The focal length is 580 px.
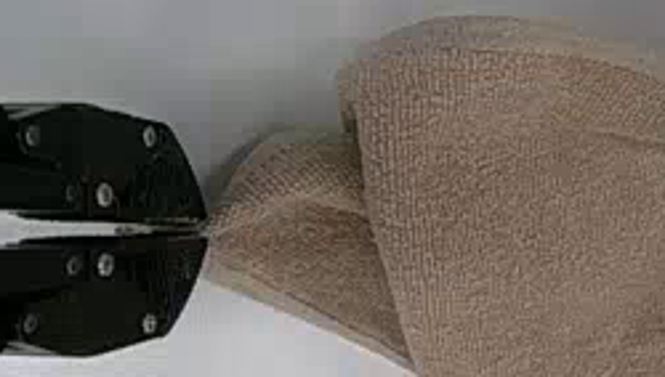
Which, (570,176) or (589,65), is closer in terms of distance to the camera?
(589,65)

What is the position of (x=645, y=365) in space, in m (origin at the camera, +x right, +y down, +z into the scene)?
(0.135, 0.076, 0.230)

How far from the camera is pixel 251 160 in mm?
197

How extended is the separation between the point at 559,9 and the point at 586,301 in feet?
0.375

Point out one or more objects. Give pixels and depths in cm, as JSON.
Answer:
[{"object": "towel", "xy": [597, 256], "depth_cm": 21.7}]

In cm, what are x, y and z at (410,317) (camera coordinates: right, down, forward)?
(2.9, 4.7, 20.4)

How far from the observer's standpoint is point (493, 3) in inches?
7.91

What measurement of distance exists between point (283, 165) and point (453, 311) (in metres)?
0.080

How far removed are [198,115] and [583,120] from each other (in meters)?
0.130

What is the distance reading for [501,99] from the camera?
17.9 cm

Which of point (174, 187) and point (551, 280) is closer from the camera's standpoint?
point (174, 187)

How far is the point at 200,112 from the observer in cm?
19.7

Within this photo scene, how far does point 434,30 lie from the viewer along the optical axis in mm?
171

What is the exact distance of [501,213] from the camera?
0.199m

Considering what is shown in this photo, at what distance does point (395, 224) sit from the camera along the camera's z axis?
0.616 ft

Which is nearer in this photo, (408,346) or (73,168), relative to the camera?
(73,168)

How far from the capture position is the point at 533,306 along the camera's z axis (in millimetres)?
215

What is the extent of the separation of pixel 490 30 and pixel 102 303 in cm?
12.8
